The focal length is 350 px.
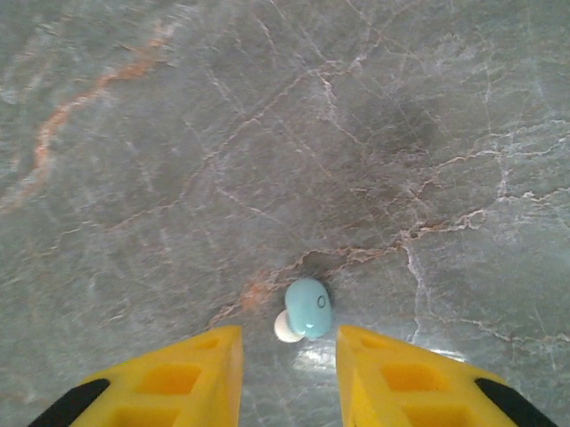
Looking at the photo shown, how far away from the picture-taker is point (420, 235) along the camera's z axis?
4.65 inches

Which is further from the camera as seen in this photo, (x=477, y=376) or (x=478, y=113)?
(x=478, y=113)

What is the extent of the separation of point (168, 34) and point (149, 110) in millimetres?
29

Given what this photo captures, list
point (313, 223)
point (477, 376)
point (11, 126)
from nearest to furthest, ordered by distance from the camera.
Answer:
point (477, 376)
point (313, 223)
point (11, 126)

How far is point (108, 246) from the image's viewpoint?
15.4cm

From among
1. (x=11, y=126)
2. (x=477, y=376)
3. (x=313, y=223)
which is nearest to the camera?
(x=477, y=376)

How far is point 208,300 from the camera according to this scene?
0.147 m

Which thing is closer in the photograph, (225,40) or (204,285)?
(225,40)

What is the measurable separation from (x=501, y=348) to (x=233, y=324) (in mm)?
101

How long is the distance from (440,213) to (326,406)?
0.093 meters

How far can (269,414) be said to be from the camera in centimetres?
15.2

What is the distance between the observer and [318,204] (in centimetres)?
12.5

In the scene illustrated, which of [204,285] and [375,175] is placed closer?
[375,175]

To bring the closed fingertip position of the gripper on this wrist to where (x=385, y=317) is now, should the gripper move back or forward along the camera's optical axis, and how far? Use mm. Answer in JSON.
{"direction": "forward", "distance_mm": 35}

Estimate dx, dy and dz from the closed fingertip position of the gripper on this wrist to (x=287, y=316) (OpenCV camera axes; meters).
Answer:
(-0.001, 0.004, 0.037)

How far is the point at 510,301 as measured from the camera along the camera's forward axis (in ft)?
0.379

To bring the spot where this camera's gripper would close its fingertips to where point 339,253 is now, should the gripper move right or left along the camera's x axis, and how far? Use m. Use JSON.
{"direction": "right", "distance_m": 0.018}

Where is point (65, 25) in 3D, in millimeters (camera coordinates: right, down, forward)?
(-87, -73, 135)

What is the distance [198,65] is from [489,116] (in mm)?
99

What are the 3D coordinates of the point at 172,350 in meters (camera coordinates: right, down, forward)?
(-0.025, 0.031, 0.075)

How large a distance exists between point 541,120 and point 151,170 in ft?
0.444

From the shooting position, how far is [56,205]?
0.515 ft

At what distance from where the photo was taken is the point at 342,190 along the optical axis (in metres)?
0.122

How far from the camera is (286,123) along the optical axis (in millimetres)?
121

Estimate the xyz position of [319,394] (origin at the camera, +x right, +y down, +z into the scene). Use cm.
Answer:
(1.3, 7.6, 14.3)

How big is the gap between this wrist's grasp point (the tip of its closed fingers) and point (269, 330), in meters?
0.052

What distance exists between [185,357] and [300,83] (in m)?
0.090
